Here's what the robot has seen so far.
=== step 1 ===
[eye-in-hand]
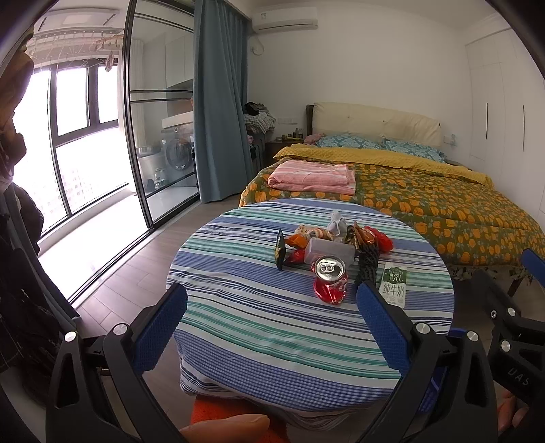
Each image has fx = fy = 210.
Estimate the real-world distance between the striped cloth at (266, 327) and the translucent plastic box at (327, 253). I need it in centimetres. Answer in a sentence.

I get 17.2 centimeters.

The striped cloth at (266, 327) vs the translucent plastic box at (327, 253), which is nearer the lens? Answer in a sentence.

It looks like the striped cloth is nearer.

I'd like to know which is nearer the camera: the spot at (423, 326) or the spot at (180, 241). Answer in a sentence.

The spot at (423, 326) is nearer the lens.

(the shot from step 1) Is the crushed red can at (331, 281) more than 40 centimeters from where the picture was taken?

no

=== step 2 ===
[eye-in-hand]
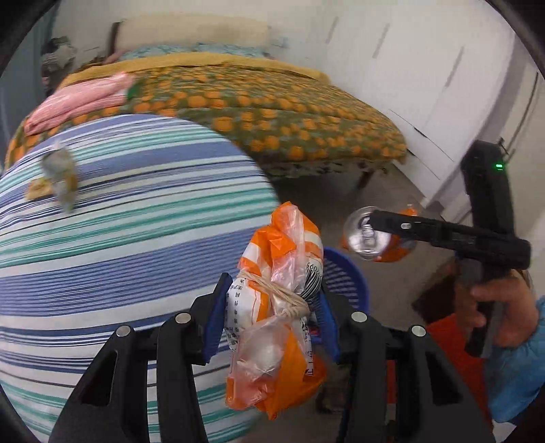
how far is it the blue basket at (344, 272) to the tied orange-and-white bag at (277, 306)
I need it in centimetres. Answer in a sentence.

That's roughly 50.3 centimeters.

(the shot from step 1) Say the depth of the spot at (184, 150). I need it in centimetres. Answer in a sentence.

The camera is 229.0 centimeters from the spot at (184, 150).

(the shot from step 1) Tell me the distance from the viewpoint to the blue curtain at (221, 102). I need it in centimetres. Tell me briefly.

Approximately 170.4 centimeters.

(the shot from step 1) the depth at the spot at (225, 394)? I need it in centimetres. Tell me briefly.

About 22.5 centimeters from the camera.

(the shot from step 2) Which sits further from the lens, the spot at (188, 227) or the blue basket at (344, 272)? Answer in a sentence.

The blue basket at (344, 272) lies farther out.

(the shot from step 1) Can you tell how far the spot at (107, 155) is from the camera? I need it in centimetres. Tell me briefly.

Roughly 226.5 centimeters from the viewpoint.

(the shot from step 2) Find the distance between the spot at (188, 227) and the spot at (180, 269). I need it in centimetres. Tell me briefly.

About 5.2 centimeters, straight-line.

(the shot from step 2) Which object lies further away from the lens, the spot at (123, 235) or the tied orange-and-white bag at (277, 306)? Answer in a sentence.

That would be the spot at (123, 235).

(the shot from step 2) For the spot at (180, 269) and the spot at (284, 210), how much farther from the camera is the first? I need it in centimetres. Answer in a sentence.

The spot at (180, 269) is 6.8 centimeters farther back.

